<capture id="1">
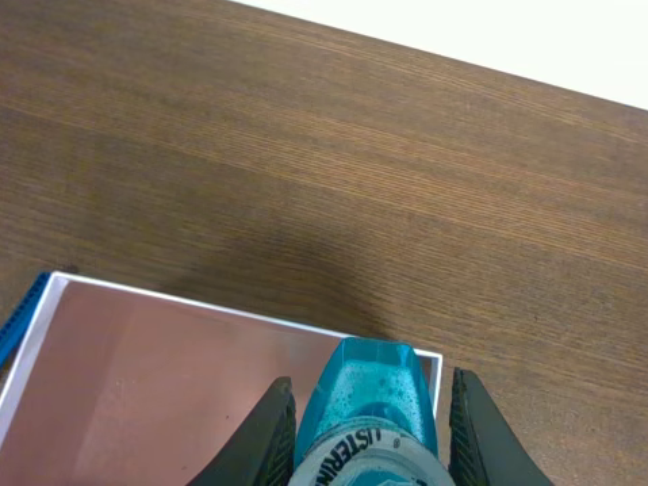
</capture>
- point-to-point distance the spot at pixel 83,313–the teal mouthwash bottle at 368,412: 9 in
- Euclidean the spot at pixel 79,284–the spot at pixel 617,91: 17 in
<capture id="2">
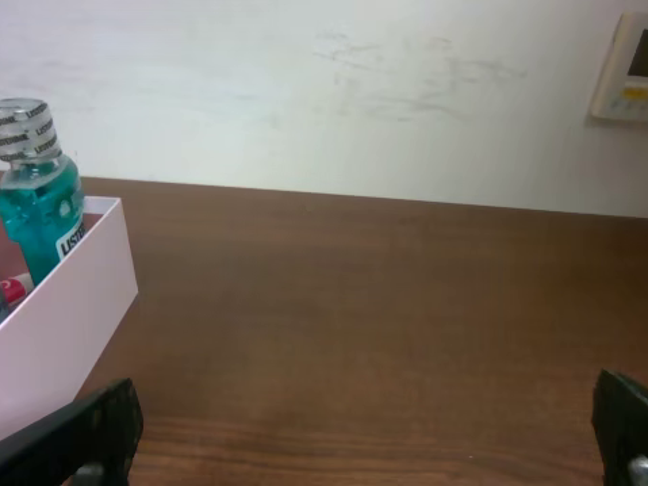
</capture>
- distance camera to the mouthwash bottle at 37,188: 11 in
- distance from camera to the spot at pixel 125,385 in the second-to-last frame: 11 in
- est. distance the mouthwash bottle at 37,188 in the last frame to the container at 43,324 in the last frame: 3 in
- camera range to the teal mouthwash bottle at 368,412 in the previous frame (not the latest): 3 in
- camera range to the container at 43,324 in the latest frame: 10 in
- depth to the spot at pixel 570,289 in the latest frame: 18 in
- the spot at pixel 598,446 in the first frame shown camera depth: 11 in
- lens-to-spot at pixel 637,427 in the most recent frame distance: 3 in
